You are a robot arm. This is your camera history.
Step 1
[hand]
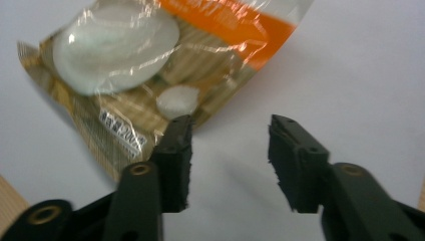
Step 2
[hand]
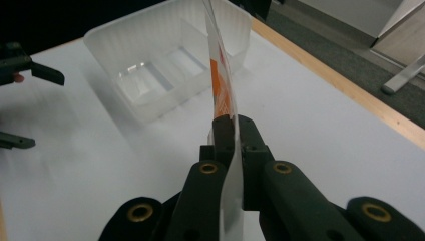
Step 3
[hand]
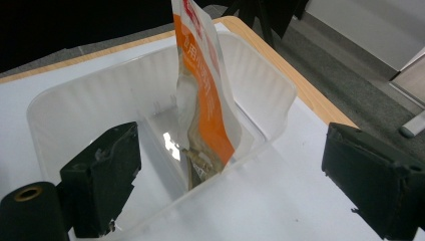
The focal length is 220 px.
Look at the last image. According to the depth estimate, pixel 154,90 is 27.2 cm from the camera.
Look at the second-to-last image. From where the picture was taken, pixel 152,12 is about 36.3 cm away.
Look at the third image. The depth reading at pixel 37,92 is 31.4 cm.
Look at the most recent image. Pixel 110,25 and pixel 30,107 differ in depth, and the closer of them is pixel 30,107.
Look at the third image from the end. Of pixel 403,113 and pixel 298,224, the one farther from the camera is pixel 403,113.
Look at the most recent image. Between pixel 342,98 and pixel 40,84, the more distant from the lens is pixel 342,98.
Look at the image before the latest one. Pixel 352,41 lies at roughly 150.7 cm from the camera.
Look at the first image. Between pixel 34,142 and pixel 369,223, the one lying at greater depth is pixel 34,142.
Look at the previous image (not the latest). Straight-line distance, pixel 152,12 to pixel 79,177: 27.9 cm.
